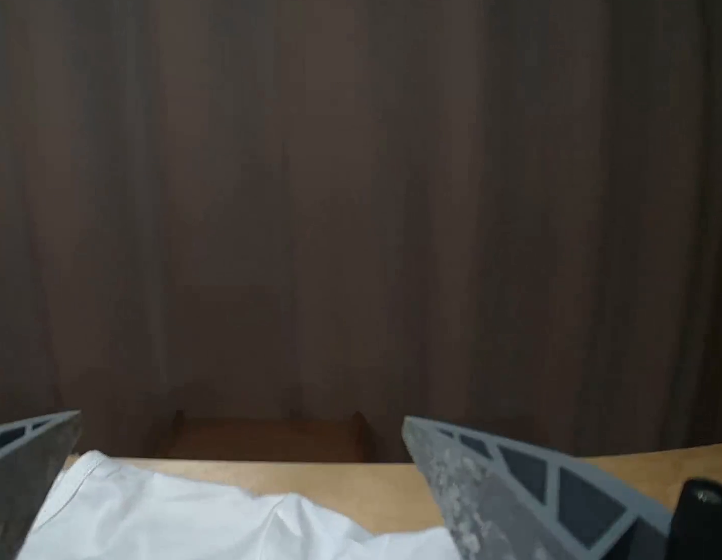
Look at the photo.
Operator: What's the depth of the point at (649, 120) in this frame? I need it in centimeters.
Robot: 87.0 centimeters.
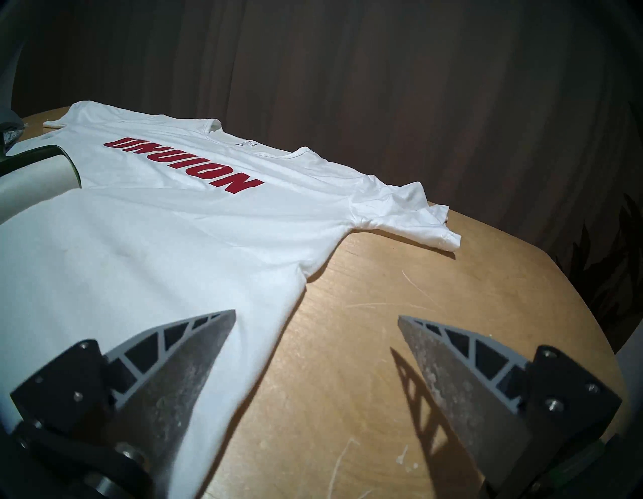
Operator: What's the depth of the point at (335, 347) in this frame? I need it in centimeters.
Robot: 12.5 centimeters.
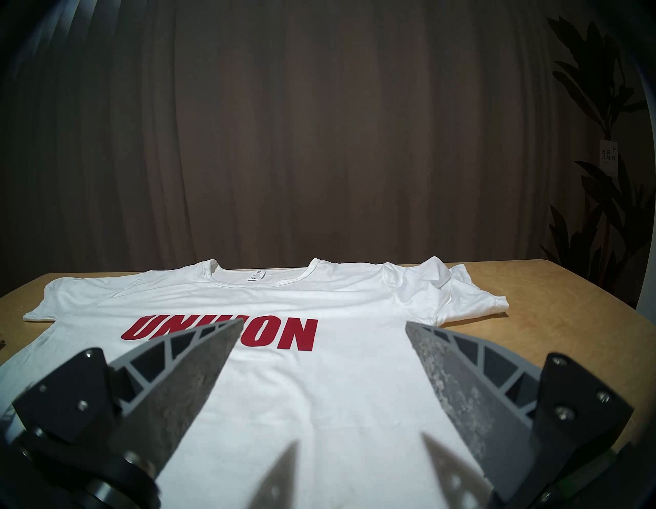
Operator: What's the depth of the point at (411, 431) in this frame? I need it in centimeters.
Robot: 15.1 centimeters.
